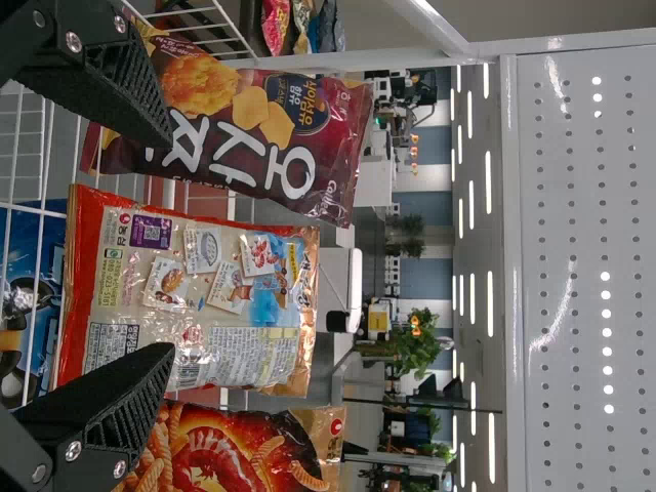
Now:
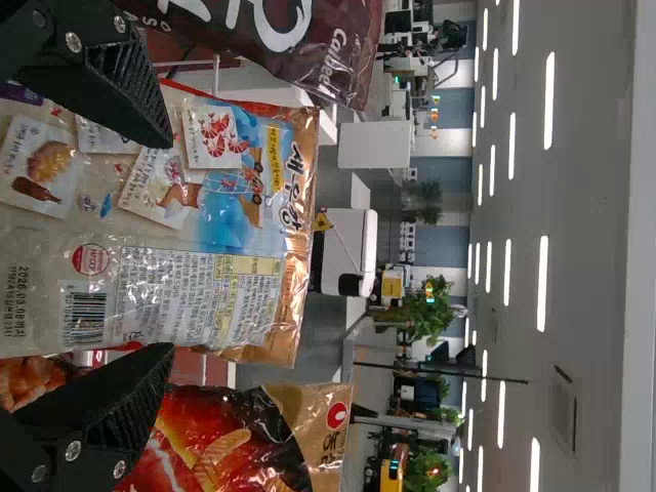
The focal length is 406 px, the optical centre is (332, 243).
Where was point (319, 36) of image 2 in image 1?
[319, 186]
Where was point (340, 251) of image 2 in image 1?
[328, 289]
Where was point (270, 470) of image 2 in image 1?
[296, 462]
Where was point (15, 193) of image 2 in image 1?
[155, 300]
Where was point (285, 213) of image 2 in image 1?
[300, 297]
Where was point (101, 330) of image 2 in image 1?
[196, 377]
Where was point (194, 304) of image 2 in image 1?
[248, 359]
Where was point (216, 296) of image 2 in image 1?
[261, 353]
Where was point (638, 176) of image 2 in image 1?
[508, 276]
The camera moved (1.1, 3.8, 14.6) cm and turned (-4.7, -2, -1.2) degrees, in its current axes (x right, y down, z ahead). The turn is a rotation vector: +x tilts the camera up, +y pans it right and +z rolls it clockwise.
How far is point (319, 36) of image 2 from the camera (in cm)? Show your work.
Match in image 1: (319, 186)
Lens distortion: small
With the camera's turn undone = (319, 186) rotated by (4.7, 2, 1.2) degrees = (335, 151)
Parallax in y = 151 - 36 = 115 px
Pixels from centre = 151 - 243 = -92 px
Depth = (focal length * move down - pixels from centre * move ahead) / parallax = (406 * 3.8 - (-92) * 14.6) / 115 = (1542.8 - (-1343.2)) / 115 = 2886 / 115 = 25.1 cm
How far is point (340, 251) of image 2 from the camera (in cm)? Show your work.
Match in image 1: (328, 289)
Lens distortion: small
With the camera's turn undone = (328, 289) rotated by (4.7, 2, 1.2) degrees = (342, 256)
Parallax in y = 256 - 251 = 5 px, too small to triangulate
Estimated depth: about 325.6 cm
